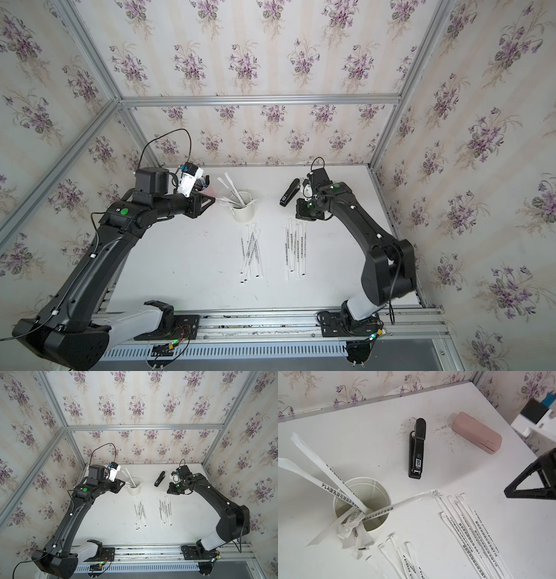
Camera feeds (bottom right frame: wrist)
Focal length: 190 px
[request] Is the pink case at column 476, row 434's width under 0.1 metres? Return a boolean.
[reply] true
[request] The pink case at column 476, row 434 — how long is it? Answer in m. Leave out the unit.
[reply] 0.190
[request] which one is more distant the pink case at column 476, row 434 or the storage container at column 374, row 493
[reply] pink case
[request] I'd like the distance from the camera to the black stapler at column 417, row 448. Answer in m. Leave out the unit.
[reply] 0.488
